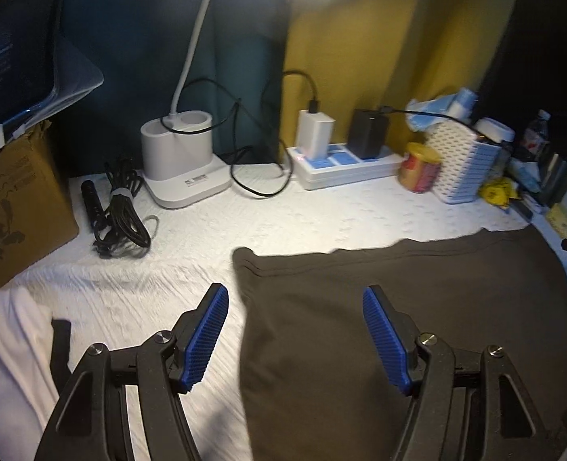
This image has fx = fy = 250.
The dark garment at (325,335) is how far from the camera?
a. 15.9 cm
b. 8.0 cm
a. 15.9 cm
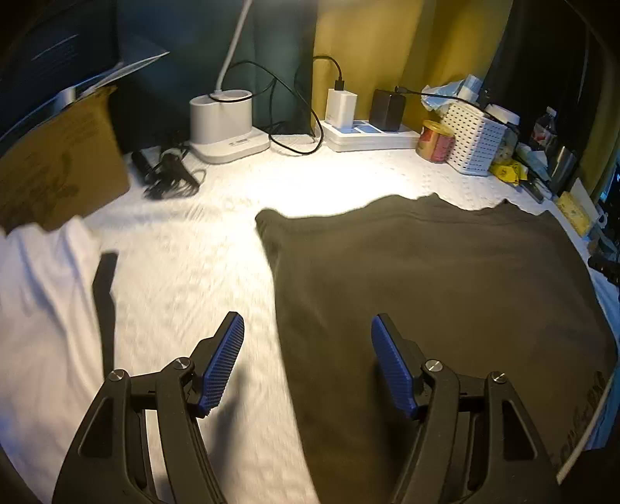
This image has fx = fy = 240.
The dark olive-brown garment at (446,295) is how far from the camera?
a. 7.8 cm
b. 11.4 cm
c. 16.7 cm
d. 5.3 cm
c. 16.7 cm
